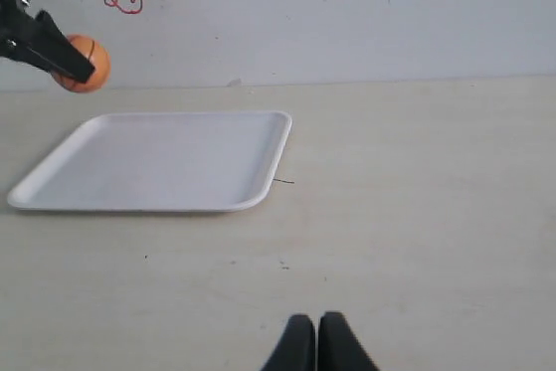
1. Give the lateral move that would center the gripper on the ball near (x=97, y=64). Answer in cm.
Lining my fingers up with the ball near (x=97, y=64) takes a sideways move of 19.4 centimetres to the left.
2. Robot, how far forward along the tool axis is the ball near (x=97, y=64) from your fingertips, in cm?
Counting only the direction the gripper points, the ball near (x=97, y=64) is ahead of the jaw tips by 37.1 centimetres.
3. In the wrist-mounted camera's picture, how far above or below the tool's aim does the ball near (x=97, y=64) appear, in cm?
Looking through the wrist camera, the vertical separation between the gripper's forward line and the ball near (x=97, y=64) is 4.7 centimetres up.
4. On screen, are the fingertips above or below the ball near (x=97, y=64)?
The fingertips appear below the ball near (x=97, y=64) in the 2D image.
